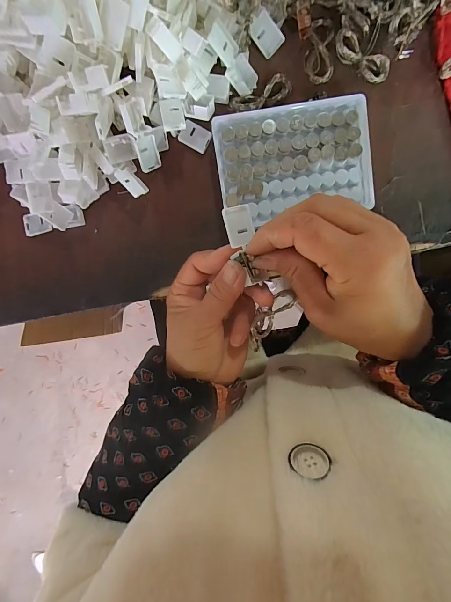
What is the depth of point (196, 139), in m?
0.28
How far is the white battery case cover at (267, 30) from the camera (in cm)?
25.4
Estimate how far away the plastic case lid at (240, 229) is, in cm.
20.9
